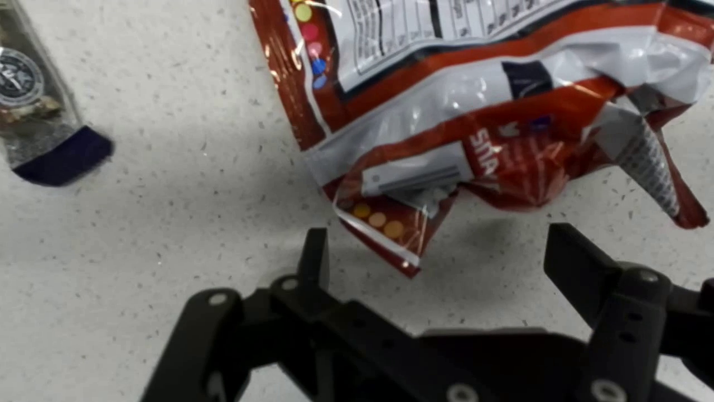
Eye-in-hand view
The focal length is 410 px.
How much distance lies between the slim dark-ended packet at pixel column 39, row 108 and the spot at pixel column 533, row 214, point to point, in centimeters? Roughly 20.5 centimetres.
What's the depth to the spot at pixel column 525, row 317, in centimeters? Roughly 19.6 centimetres.
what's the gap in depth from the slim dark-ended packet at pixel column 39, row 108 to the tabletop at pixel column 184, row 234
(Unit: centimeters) Roughly 3.3 centimetres.
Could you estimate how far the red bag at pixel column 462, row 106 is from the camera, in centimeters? Roughly 10.6 centimetres.
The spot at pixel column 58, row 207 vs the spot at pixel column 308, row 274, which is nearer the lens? The spot at pixel column 308, row 274.
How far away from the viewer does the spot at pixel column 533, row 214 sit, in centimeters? Roughly 17.7 centimetres.
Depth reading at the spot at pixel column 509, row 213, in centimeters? Roughly 17.7 centimetres.
